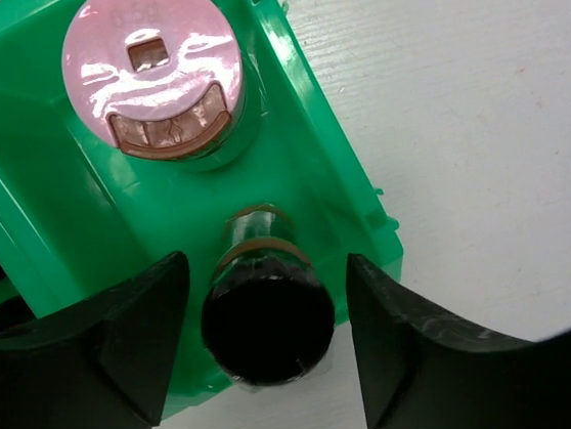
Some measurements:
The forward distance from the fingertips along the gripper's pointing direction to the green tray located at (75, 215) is 2 cm.
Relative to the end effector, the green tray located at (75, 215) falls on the left.
